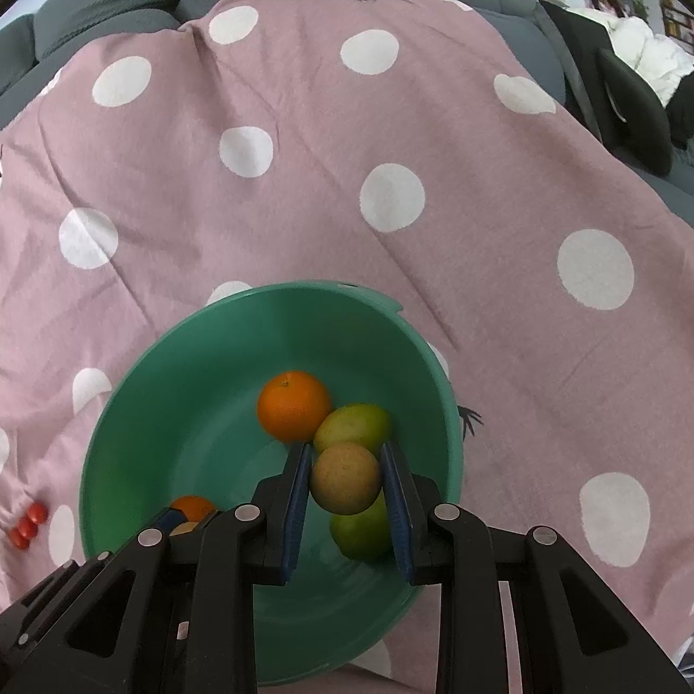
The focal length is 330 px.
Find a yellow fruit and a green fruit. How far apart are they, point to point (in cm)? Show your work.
Yellow fruit: pixel (347, 473), depth ≈ 10.2 cm
Green fruit: pixel (362, 423), depth ≈ 17.1 cm
Offset across the image ≈ 0.9 cm
Depth offset = 17.1 − 10.2 = 6.9 cm
Straight-line distance = √(offset across the image² + depth offset²) = √(0.9² + 6.9²) = 7.0 cm
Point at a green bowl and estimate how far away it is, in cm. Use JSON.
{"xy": [178, 430], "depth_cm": 20.9}
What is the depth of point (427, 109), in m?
0.236
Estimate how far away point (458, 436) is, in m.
0.106
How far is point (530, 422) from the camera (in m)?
0.196
